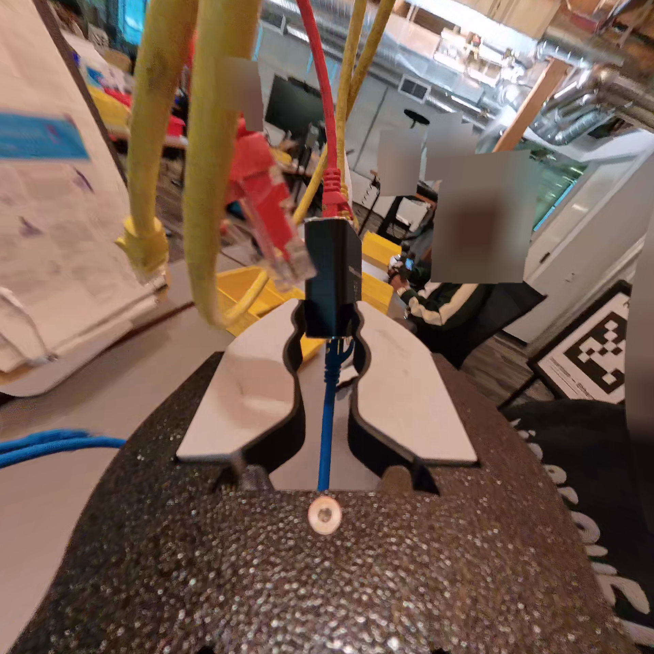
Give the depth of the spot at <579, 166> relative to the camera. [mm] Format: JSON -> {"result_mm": 4222}
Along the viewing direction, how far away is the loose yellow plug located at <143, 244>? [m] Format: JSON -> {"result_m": 0.109}
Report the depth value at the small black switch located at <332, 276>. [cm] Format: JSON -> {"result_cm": 12.7}
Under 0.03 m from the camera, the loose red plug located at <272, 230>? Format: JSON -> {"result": false}
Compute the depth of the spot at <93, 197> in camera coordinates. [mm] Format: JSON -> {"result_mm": 420}
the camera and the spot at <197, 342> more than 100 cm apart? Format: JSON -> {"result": false}
